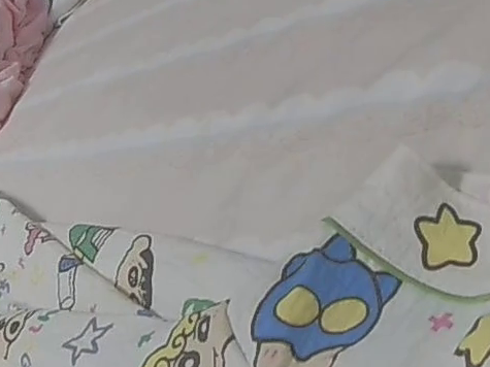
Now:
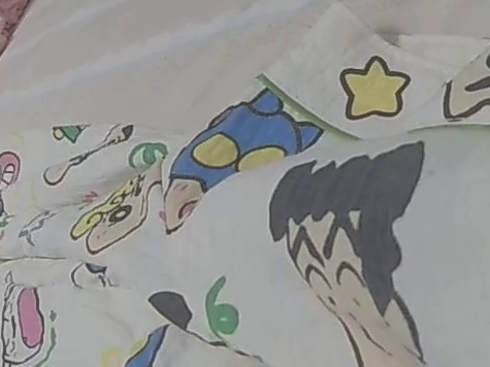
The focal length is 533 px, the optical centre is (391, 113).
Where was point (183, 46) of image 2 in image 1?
[211, 138]
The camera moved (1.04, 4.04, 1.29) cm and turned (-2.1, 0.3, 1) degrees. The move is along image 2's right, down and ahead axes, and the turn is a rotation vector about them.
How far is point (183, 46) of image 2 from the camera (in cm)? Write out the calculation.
In image 1: (211, 138)
Lens distortion: too large to triangulate
Depth by eye ≈ 27.0 cm
